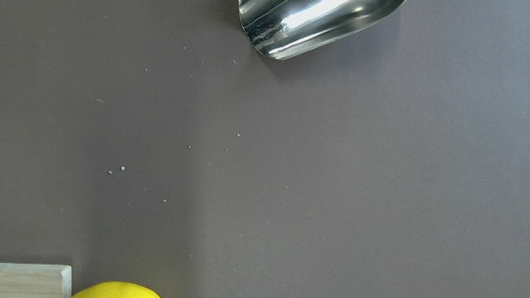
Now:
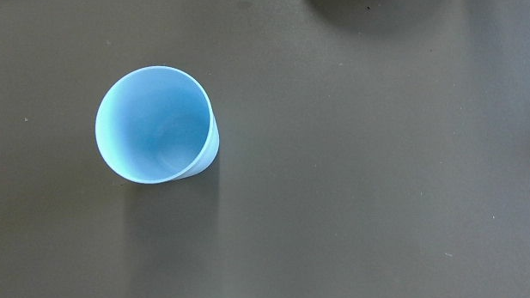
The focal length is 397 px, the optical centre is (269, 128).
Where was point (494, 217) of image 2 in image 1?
[146, 69]
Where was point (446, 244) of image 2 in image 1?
[99, 91]
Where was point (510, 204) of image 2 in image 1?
[163, 59]
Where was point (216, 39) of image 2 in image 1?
out of view
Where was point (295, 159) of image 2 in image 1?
out of view
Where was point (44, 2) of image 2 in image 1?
out of view
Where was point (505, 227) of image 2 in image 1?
[155, 78]
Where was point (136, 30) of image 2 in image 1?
out of view
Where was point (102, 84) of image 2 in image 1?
out of view
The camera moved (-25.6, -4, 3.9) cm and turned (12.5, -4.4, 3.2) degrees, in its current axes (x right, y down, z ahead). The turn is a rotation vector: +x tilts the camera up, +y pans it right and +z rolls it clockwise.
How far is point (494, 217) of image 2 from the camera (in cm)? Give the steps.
Same point in image 1: (146, 69)
Lens distortion: small
Corrected for the turn = (146, 69) rotated by (-12.5, 4.4, -3.2) degrees = (179, 162)
Shift in x = 179 − 494 = -315 px
Pixels from centre = 179 − 269 = -90 px
Depth = (focal length × move right − pixels from centre × move ahead) ÷ shift = (397 × (-25.6) − (-90) × 3.9) ÷ (-315) = (-10163.2 − (-351)) ÷ (-315) = -9812.2 ÷ (-315) = 31.1 cm
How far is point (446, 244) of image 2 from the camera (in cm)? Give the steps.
Same point in image 1: (99, 91)
Lens distortion: small
Corrected for the turn = (99, 91) rotated by (-12.5, 4.4, -3.2) degrees = (134, 186)
Shift in x = 134 − 446 = -312 px
Pixels from centre = 134 − 269 = -135 px
Depth = (focal length × move right − pixels from centre × move ahead) ÷ shift = (397 × (-25.6) − (-135) × 3.9) ÷ (-312) = (-10163.2 − (-526.5)) ÷ (-312) = -9636.7 ÷ (-312) = 30.9 cm
